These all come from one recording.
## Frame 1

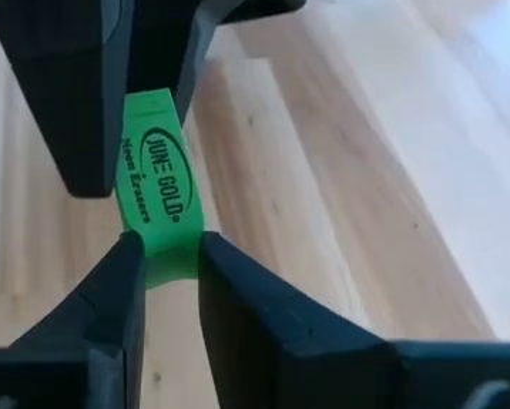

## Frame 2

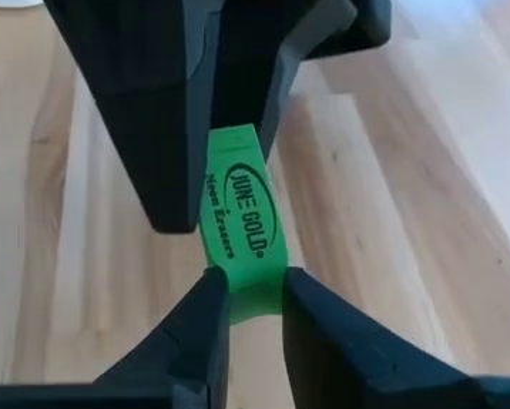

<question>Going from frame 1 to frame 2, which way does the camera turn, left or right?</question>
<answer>Left</answer>
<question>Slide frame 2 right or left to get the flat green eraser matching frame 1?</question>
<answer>Left</answer>
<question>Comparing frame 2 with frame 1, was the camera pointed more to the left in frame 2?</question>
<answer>Yes</answer>
